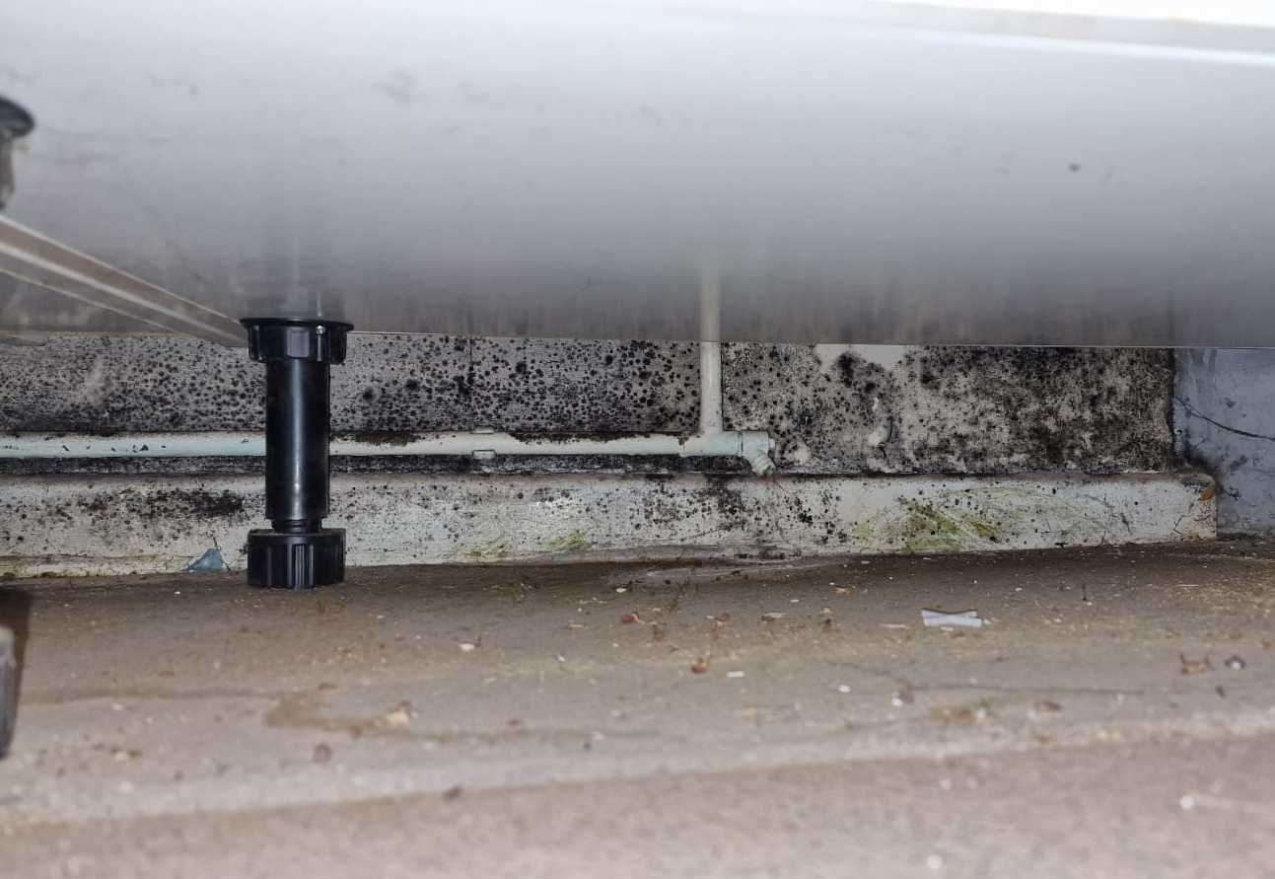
**What would a ruler say the black plastic leg shaft at (296, 453) is, lengthwise?
[A] 104 mm [B] 150 mm**
B

**For this image, determine the depth of the black plastic leg shaft at (296, 453).
[A] 391 mm [B] 651 mm**
B

